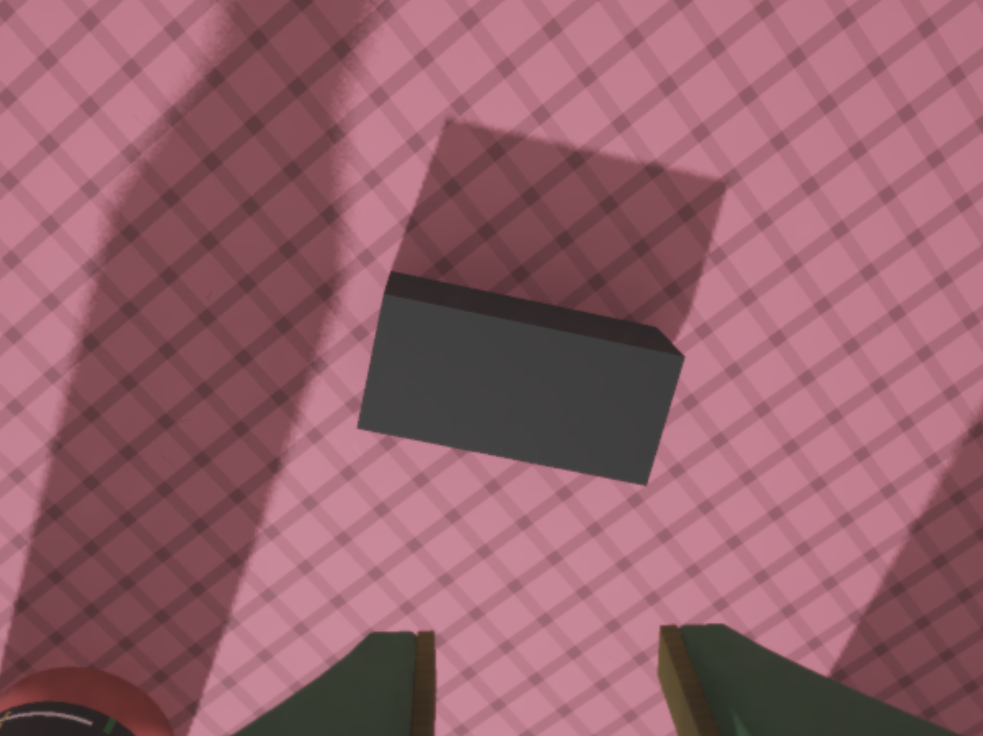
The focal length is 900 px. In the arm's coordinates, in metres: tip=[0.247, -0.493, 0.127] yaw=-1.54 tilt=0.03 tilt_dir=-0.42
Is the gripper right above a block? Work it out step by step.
Block: at (518, 379)
Where the gripper would land: (503, 423)
Offset right in the image: about 0.003 m
Offset up in the image: about 0.010 m
Image right, in the arm's axes = (cos(yaw), sin(yaw)) = (cos(-1.54), sin(-1.54)) = (0.031, -1.000)
Image up, in the arm's axes = (-sin(yaw), cos(yaw)) = (1.000, 0.031)
Move = offset right * image right + offset up * image up = 0.003 * (0.031, -1.000) + 0.010 * (1.000, 0.031) = (0.010, -0.003) m
New position = tip + move = (0.247, -0.493) + (0.010, -0.003) = (0.257, -0.496) m
Distance to move = sqrt(0.010^2 + (-0.003)^2) = 0.010 m
Lined up (within 0.02 m)? 0.010 < 0.02, so yes
